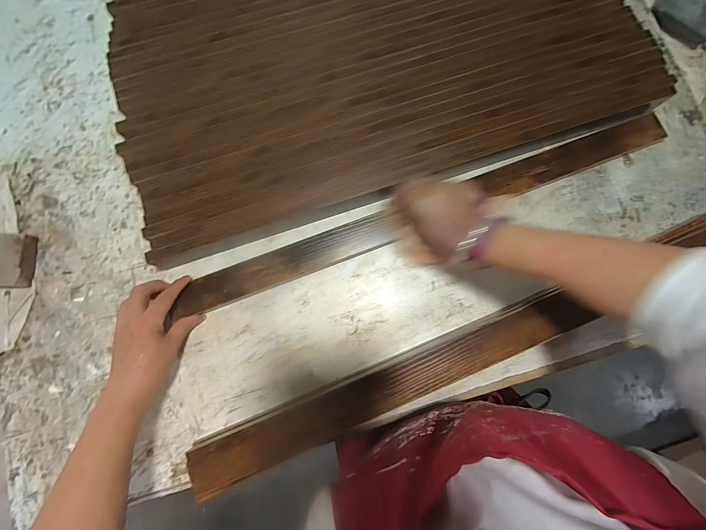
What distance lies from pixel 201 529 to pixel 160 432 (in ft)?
4.174

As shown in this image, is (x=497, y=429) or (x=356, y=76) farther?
(x=356, y=76)

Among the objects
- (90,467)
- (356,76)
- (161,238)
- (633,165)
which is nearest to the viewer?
(90,467)

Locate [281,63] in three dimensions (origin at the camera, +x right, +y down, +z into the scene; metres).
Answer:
(-0.098, -0.278, 0.415)

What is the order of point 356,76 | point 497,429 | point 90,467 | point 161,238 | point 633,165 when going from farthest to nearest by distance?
1. point 633,165
2. point 356,76
3. point 161,238
4. point 90,467
5. point 497,429

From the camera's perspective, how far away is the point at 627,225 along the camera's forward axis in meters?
0.445

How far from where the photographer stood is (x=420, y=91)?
0.416 meters

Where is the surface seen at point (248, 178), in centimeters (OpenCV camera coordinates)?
(-13.5, -11.1, 38.9)

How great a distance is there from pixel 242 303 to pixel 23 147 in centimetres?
40.2

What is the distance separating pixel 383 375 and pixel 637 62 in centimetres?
57.4

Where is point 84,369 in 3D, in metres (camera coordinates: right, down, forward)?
(-0.353, 0.138, 0.396)

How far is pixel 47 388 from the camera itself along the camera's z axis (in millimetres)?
392

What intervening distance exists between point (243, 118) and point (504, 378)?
0.493 m

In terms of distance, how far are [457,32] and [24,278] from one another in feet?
2.248

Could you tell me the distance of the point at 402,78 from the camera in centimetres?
41.9

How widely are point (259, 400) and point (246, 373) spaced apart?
0.039 metres

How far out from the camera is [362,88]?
1.361ft

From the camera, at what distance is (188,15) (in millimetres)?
422

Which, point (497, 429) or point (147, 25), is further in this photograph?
point (147, 25)

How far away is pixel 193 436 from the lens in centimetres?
38.3

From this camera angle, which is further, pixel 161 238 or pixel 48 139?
pixel 48 139

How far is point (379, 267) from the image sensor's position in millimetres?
420

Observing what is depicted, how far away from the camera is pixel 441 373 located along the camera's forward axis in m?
0.341
